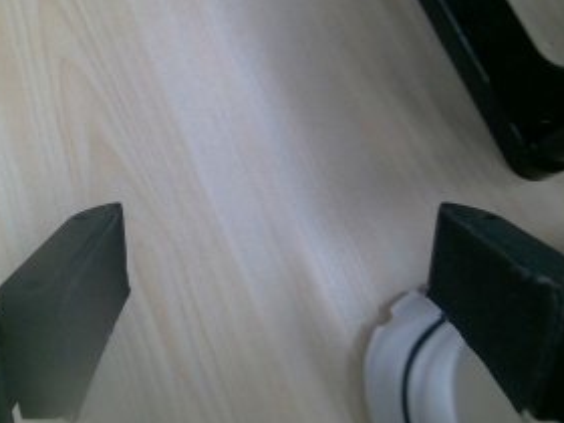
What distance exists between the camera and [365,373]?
6.76 inches

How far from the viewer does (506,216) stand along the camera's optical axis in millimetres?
195

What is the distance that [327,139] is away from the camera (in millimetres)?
196

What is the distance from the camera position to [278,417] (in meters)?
0.174

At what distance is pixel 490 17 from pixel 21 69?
0.213 metres

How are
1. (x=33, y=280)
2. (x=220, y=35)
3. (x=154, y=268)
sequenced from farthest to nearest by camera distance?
(x=220, y=35) > (x=154, y=268) > (x=33, y=280)

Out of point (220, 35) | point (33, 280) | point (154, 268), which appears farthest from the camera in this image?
point (220, 35)

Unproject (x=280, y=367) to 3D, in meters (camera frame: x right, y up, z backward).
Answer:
(-0.001, -0.063, -0.177)

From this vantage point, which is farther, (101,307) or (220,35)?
(220,35)

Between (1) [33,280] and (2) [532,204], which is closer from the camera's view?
(1) [33,280]

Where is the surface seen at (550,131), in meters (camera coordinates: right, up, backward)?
(0.105, 0.031, -0.182)

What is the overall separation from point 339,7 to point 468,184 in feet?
0.330

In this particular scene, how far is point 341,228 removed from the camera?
7.46 inches

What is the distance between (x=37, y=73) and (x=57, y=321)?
6.72 inches

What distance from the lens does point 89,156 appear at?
0.187 m

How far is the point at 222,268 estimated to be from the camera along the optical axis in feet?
0.599

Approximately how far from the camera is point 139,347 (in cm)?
17.4

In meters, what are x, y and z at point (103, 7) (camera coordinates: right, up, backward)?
(-0.086, 0.098, -0.200)

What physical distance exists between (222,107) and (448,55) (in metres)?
0.106

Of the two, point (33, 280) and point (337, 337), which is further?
point (337, 337)

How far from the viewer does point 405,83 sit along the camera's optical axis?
0.666 ft

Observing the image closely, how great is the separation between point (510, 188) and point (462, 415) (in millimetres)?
105

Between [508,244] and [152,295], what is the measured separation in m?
0.138
